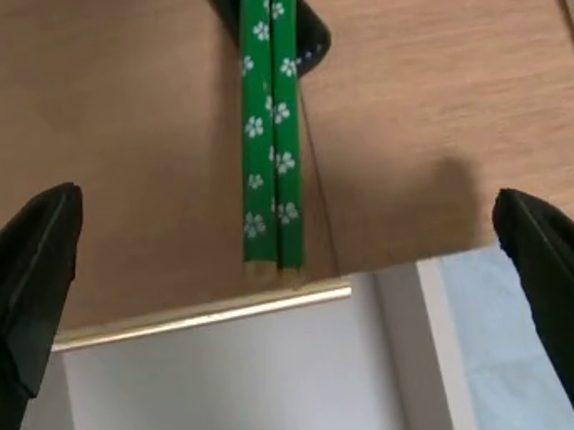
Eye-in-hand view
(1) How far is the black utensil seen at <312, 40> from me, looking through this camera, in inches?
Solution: 5.6 in.
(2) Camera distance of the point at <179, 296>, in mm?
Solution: 139 mm.
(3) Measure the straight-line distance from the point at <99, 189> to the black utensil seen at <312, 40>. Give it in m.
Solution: 0.068 m.
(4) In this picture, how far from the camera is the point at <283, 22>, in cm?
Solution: 13.9 cm.
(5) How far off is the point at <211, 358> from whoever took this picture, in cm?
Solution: 49.8 cm.
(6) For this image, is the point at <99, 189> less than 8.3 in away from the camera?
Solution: Yep.
